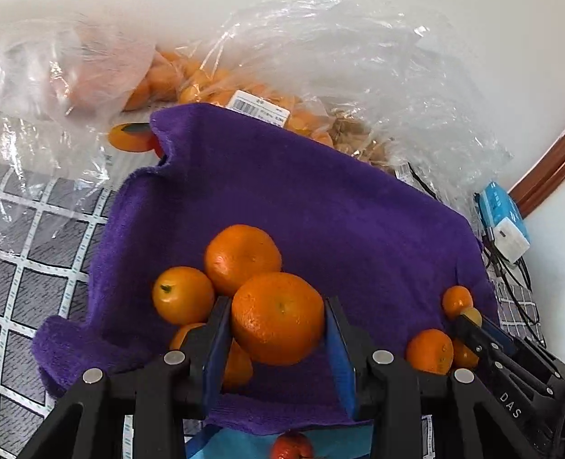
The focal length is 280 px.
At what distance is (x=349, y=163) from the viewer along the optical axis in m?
0.24

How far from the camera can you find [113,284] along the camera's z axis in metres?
0.10

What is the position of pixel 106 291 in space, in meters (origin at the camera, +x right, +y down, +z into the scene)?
(-0.076, 0.026, 0.101)

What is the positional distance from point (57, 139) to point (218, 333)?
16.8 cm

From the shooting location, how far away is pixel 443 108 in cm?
29.0

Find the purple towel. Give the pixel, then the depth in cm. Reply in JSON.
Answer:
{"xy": [327, 200], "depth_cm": 24.4}

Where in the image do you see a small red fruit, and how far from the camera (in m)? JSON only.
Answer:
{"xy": [291, 450], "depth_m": 0.108}

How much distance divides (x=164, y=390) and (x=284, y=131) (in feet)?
0.68

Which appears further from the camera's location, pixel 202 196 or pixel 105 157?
pixel 202 196

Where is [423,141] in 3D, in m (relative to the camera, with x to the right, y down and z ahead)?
(0.181, -0.113, 0.314)

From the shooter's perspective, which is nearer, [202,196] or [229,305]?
[229,305]

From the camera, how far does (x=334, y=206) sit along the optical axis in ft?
0.80

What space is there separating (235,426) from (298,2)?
1.077 ft

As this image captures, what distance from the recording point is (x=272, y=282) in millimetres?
112

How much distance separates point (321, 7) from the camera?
20.2 cm

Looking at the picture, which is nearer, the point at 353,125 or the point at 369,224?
the point at 369,224

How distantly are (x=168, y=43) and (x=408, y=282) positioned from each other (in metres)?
0.35

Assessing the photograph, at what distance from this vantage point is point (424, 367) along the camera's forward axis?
160 millimetres

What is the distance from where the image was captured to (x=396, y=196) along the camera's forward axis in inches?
10.41
